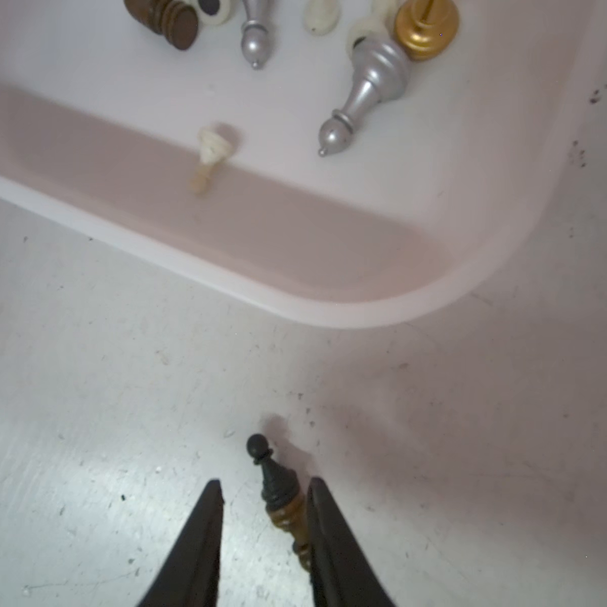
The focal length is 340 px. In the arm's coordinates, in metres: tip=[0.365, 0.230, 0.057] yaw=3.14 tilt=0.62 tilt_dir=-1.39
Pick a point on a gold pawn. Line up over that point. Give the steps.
Gold pawn: at (426, 19)
Where the gripper would land: (283, 448)
Offset right in the picture ≈ 0.061 m
Offset up in the picture ≈ 0.163 m
Picture right, in the arm's axes = (cos(yaw), sin(yaw)) = (cos(3.14), sin(3.14)) = (-1.000, 0.002)
Picture up, in the arm's axes = (-sin(yaw), cos(yaw)) = (-0.002, -1.000)
Move = offset right · picture right + offset up · picture up = 0.061 · (-1.000, 0.002) + 0.163 · (-0.002, -1.000) = (-0.061, -0.163) m
Goal = tip + move = (0.365, 0.230) + (-0.061, -0.163) = (0.304, 0.067) m
Distance to move = √((-0.061)² + (-0.163)²) = 0.174 m
Already lined up (within 0.02 m)? 0.174 ≥ 0.02, so no
